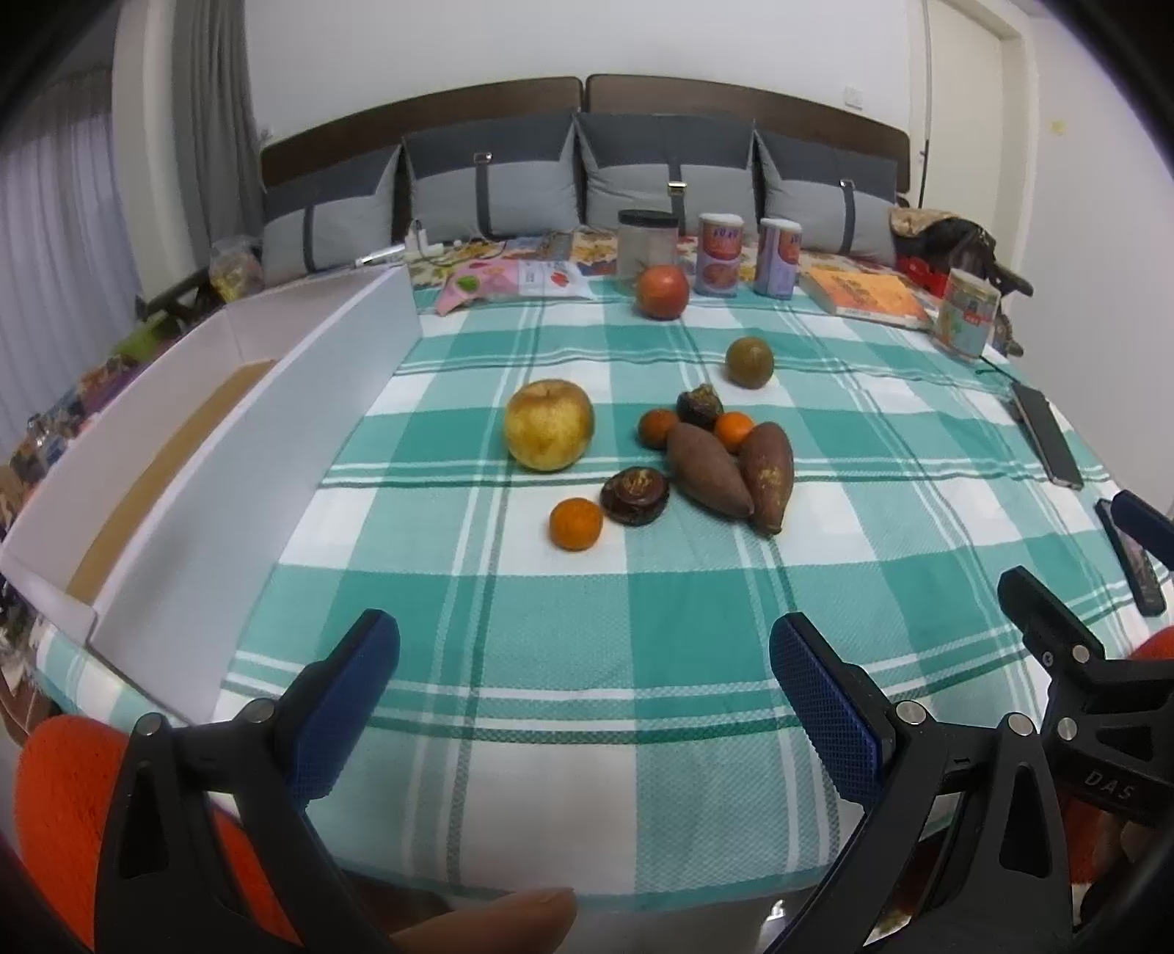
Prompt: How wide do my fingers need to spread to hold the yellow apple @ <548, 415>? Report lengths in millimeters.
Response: approximately 61 millimeters

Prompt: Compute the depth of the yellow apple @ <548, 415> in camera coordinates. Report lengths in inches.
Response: approximately 11.6 inches

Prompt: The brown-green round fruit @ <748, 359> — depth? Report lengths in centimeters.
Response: approximately 38.4 centimeters

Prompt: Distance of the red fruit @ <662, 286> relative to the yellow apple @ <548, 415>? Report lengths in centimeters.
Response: approximately 29.2 centimeters

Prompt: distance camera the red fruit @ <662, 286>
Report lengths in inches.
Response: approximately 19.2 inches

